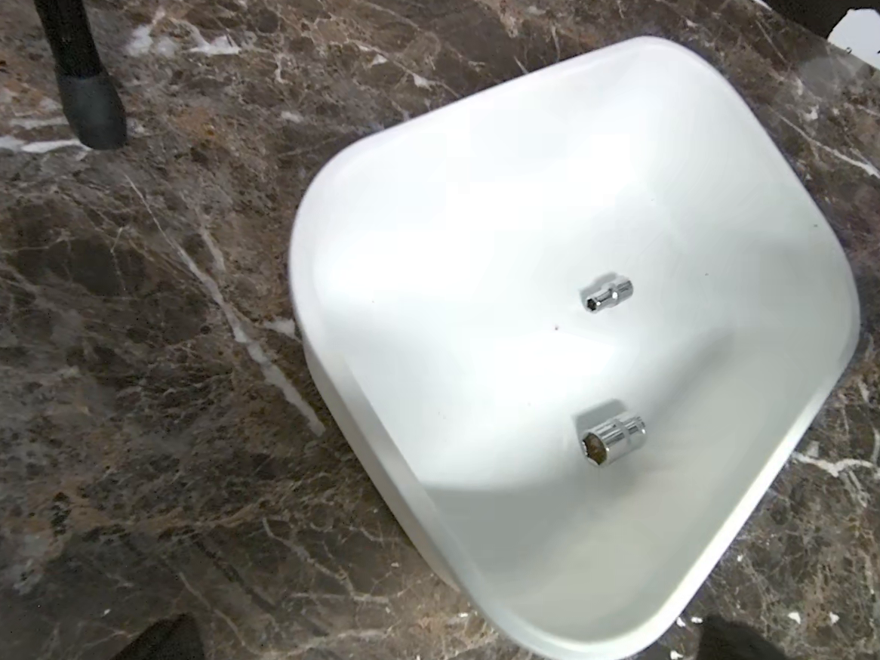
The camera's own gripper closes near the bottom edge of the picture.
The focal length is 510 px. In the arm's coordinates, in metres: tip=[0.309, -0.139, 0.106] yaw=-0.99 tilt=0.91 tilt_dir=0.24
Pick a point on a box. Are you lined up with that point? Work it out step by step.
Box: at (450, 229)
Spot straight below the gripper: (350, 608)
Error right in the image ≈ 0.033 m
Error up in the image ≈ 0.149 m
Image right, in the arm's axes = (cos(yaw), sin(yaw)) = (cos(-0.99), sin(-0.99)) = (0.549, -0.836)
Image up, in the arm's axes = (-sin(yaw), cos(yaw)) = (0.836, 0.549)
Move = error right × image right + error up × image up = 0.033 × (0.549, -0.836) + 0.149 × (0.836, 0.549) = (0.143, 0.054) m
Target = tip + move = (0.309, -0.139) + (0.143, 0.054) = (0.452, -0.085) m
Length of the move = √(0.143² + 0.054²) = 0.153 m
Lined up (within 0.02 m)? 0.153 ≥ 0.02, so no
